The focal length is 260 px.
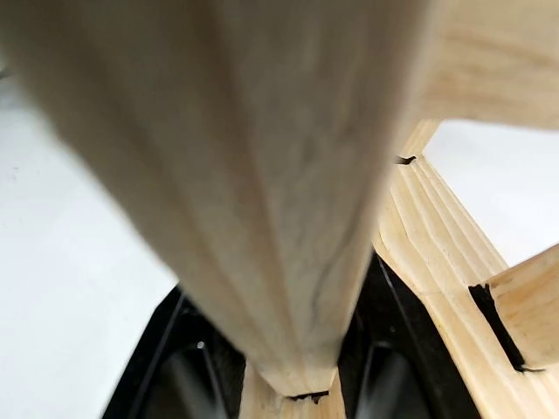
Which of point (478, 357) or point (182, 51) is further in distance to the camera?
point (478, 357)

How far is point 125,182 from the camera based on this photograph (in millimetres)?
41

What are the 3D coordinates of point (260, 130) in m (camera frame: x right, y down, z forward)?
(-0.004, -0.014, 0.041)

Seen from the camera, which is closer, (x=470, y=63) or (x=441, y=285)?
(x=470, y=63)

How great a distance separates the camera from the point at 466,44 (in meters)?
0.056

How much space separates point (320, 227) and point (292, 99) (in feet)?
0.075

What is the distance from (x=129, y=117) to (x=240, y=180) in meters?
0.018

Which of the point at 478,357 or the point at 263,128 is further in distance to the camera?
the point at 478,357

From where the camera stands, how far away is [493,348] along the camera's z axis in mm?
119

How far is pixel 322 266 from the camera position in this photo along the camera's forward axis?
2.17 inches

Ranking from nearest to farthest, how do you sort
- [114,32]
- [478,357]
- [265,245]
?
1. [114,32]
2. [265,245]
3. [478,357]

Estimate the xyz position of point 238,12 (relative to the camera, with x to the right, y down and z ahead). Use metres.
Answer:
(-0.006, -0.026, 0.034)

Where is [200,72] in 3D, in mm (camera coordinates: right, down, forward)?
(-12, -20, 36)

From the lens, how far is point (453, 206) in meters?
0.198

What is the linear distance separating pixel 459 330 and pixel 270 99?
0.139 metres

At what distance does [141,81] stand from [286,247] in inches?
1.39

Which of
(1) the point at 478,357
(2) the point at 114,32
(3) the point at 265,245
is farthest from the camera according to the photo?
(1) the point at 478,357

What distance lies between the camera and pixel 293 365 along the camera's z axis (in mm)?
70

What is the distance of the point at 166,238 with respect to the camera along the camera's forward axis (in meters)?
0.048

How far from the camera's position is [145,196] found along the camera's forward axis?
0.140 ft

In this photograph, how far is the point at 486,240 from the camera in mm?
176

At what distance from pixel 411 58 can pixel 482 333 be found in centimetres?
13.7
